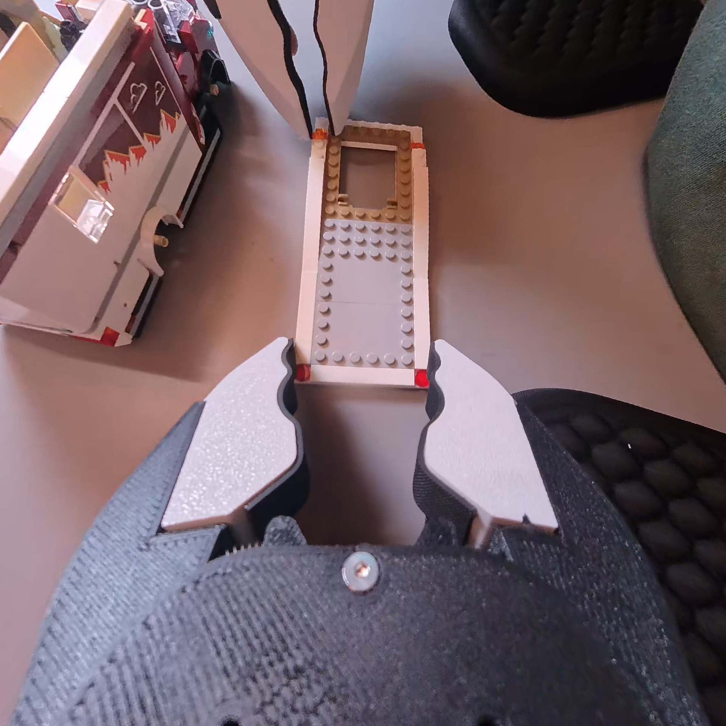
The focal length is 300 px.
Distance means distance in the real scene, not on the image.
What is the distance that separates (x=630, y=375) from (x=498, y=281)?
0.082 m

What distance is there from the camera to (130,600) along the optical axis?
0.162ft

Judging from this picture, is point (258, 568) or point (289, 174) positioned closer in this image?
point (258, 568)

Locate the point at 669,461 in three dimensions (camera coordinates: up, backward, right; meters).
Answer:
(-0.040, -0.125, 0.125)

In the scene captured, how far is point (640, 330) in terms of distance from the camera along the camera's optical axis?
0.163 m

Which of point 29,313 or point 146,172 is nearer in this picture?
point 29,313

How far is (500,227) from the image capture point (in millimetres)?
176

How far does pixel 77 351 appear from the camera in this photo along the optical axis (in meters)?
0.141

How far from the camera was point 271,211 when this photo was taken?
169 mm

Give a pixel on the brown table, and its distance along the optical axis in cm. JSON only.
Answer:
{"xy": [511, 235], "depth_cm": 17.5}

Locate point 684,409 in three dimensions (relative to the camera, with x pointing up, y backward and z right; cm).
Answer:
(-2.3, -15.2, 16.1)

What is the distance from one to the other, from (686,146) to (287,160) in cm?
21.6

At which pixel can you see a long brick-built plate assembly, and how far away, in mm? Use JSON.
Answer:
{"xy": [363, 290], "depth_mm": 154}

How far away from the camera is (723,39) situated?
0.146m

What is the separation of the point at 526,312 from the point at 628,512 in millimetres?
97

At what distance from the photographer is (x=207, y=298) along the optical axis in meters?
0.152

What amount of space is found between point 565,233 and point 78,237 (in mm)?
232

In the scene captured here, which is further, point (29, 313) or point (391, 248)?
point (391, 248)

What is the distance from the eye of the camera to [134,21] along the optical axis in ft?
0.369
